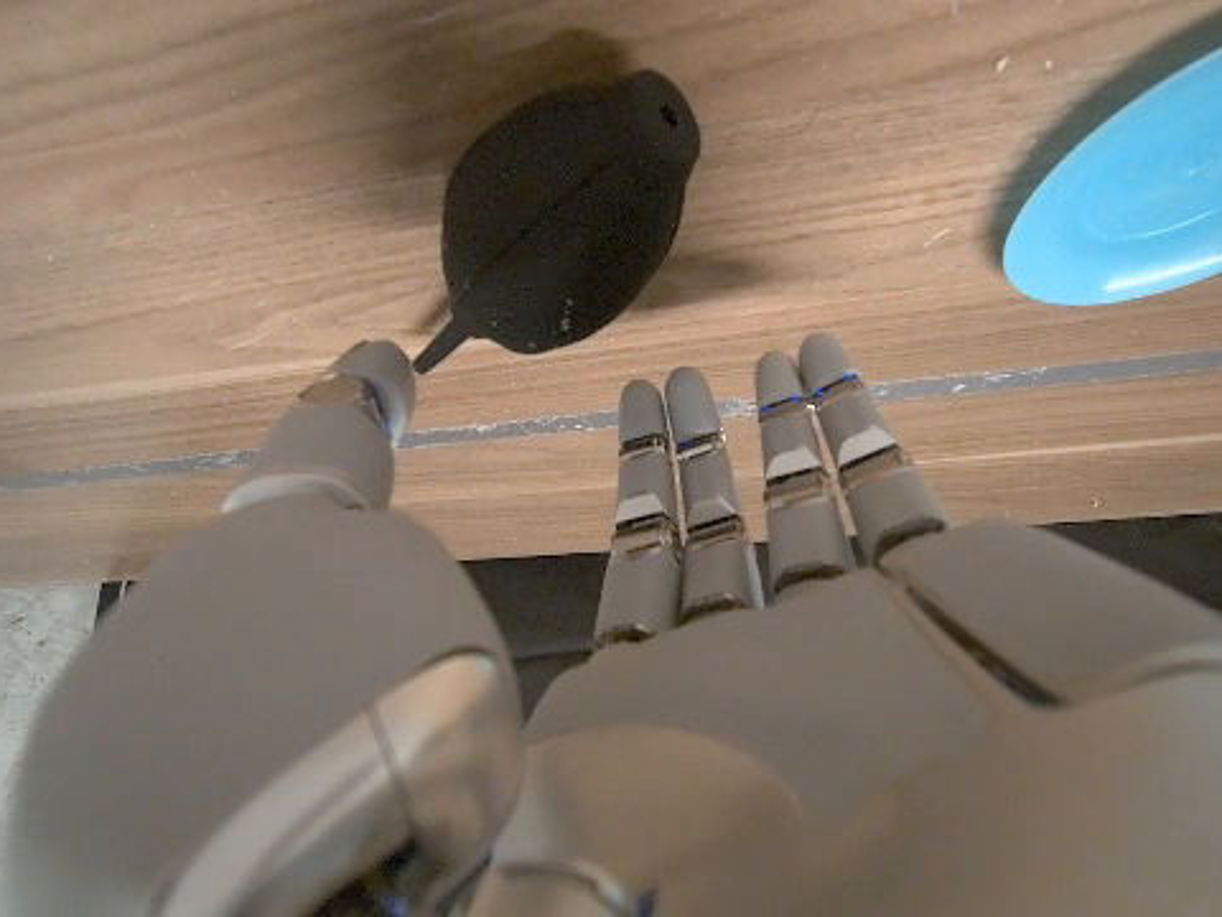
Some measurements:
Of the two, the black rubber air blower located at (x=563, y=202) and the wooden table located at (x=77, y=154), which is closest to the camera? Answer in a sentence.
Answer: That's the black rubber air blower.
Quick check: width of the black rubber air blower located at (x=563, y=202)? Tell me briefly.
Answer: roughly 5.6 cm
